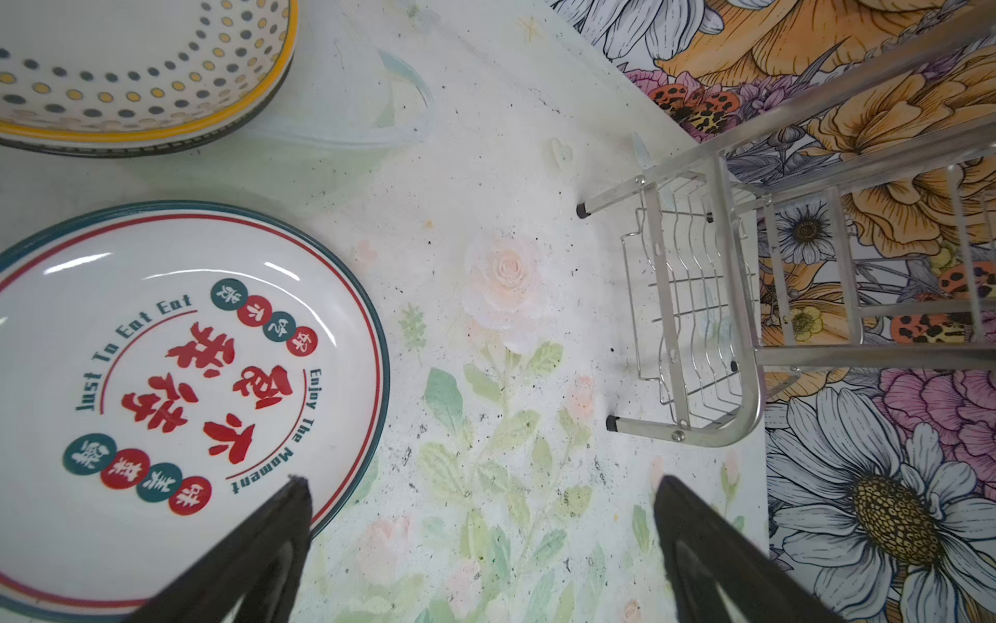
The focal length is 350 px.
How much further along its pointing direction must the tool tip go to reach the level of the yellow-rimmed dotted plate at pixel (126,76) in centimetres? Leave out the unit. 15.2
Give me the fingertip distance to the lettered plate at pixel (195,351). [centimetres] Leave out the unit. 19.7
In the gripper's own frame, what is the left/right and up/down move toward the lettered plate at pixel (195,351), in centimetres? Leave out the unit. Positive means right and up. [-16.4, -2.7]
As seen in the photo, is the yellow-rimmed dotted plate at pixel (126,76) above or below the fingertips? above
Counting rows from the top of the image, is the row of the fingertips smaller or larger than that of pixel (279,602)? smaller
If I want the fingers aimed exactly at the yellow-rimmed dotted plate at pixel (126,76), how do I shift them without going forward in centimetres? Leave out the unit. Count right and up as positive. [-18.5, +10.3]
